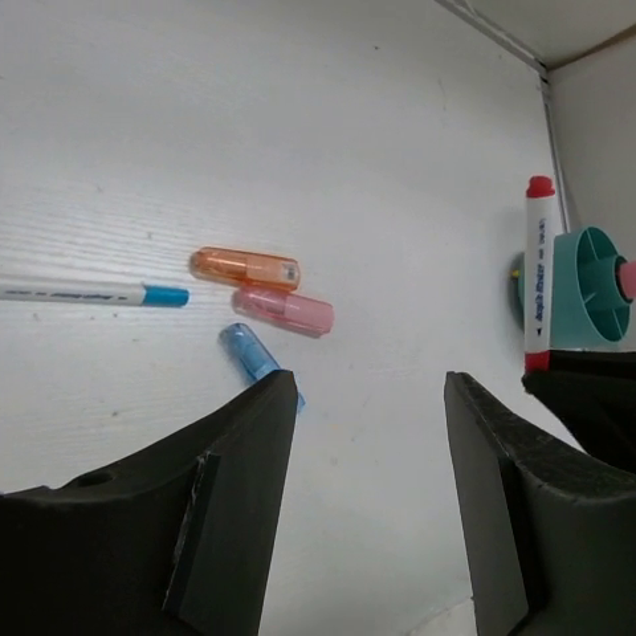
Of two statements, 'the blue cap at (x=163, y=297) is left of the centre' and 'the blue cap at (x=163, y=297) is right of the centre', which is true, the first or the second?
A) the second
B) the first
B)
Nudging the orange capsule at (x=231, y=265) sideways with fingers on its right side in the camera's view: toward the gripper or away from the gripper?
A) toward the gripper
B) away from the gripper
B)
